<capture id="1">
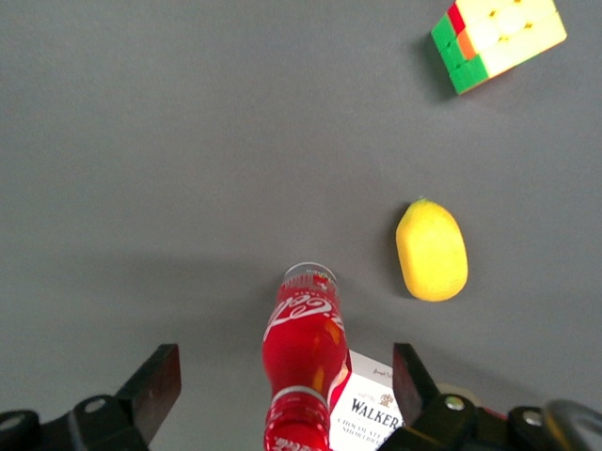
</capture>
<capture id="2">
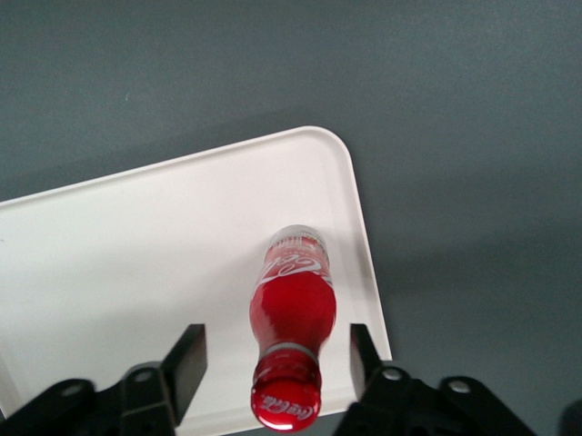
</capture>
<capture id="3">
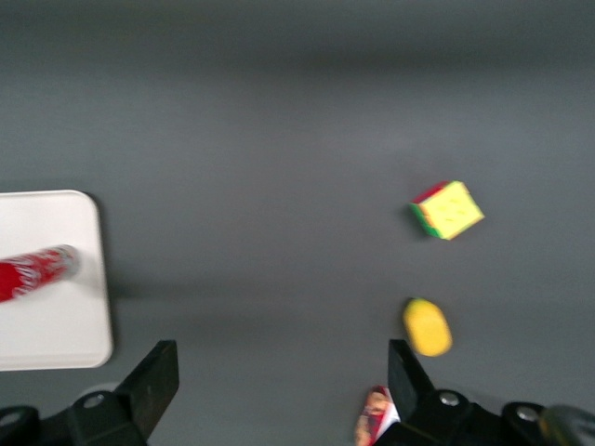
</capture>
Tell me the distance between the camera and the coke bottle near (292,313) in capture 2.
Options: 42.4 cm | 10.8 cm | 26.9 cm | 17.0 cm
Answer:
17.0 cm
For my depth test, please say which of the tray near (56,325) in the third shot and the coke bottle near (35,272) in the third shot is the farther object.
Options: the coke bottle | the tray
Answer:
the tray
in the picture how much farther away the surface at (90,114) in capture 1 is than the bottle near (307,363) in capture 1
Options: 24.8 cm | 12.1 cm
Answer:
12.1 cm
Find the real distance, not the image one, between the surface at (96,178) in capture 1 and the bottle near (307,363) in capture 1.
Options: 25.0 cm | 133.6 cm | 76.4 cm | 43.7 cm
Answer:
25.0 cm
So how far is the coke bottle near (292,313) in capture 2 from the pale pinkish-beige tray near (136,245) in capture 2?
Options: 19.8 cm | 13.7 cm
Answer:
19.8 cm
